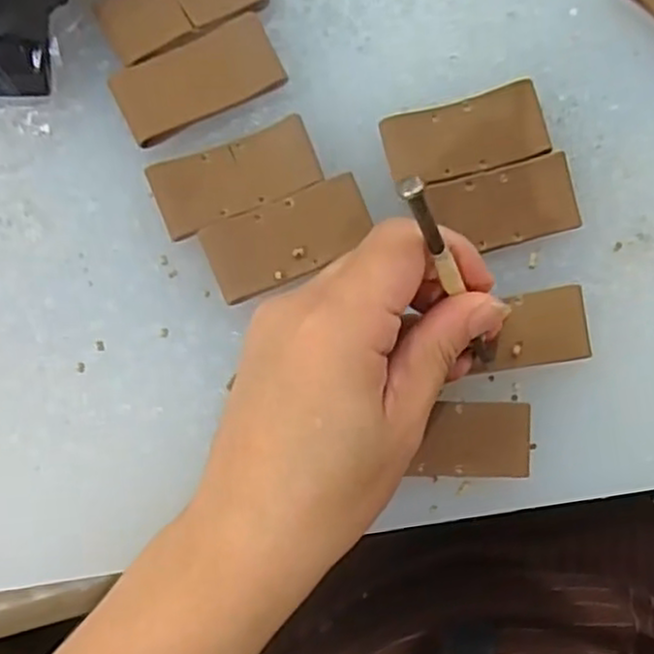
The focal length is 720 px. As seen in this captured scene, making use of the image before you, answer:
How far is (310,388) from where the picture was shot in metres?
0.203

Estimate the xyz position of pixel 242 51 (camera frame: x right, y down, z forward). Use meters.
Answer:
(-0.029, -0.099, 0.296)

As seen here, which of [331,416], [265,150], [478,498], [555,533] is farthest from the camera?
[555,533]

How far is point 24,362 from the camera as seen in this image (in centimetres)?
28.3

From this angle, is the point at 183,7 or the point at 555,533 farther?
the point at 555,533

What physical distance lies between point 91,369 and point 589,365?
18.7cm

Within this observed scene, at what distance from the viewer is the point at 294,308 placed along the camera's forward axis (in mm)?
211

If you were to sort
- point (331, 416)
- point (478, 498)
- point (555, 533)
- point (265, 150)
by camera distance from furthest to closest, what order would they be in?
point (555, 533), point (265, 150), point (478, 498), point (331, 416)

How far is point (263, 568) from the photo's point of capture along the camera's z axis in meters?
0.206

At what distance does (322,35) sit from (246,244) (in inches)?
3.40

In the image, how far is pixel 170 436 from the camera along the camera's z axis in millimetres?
276

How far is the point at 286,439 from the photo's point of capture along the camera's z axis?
205mm

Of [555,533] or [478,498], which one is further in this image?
[555,533]

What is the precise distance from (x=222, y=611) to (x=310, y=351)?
0.080 metres

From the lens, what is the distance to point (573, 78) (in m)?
0.290

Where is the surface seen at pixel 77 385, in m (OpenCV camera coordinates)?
(-0.092, 0.024, 0.281)

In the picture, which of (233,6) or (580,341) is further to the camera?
(233,6)

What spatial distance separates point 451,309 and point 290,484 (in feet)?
0.241

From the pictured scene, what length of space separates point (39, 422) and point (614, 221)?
0.230 meters

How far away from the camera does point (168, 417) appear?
27.7 cm

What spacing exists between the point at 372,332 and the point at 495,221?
0.098 m

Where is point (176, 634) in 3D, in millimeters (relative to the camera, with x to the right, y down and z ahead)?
(-44, 90, 206)

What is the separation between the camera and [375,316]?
0.674 ft
